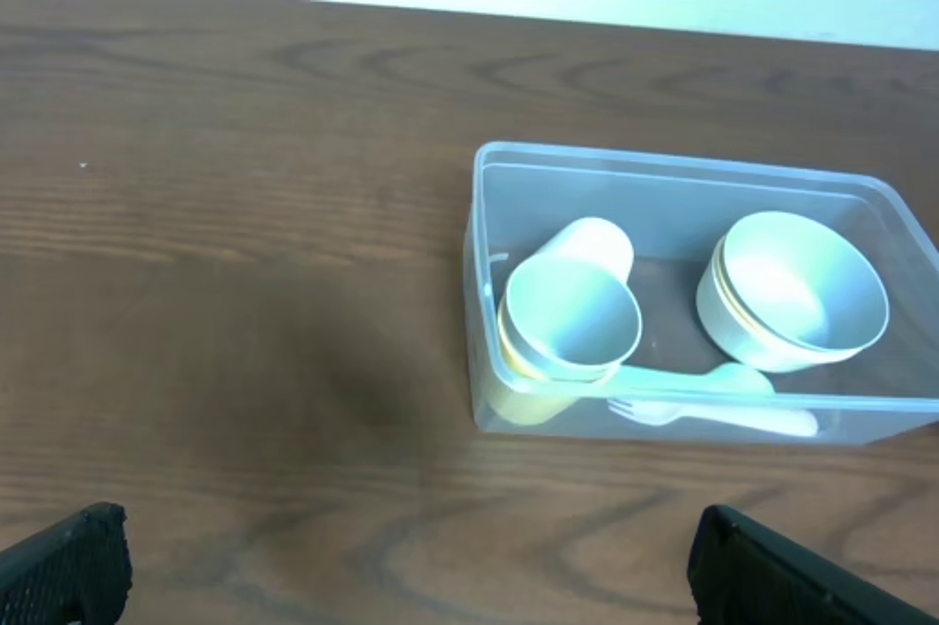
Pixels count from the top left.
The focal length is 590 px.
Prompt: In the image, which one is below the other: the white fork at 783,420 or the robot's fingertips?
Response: the robot's fingertips

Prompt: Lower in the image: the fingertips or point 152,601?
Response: point 152,601

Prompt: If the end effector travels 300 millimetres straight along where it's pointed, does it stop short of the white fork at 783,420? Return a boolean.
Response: false

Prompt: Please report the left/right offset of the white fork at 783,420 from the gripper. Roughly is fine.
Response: right by 241 millimetres

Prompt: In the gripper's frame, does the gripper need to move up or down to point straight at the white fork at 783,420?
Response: down

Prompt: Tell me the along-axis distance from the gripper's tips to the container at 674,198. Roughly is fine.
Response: 363 millimetres

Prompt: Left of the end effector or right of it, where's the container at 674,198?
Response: right

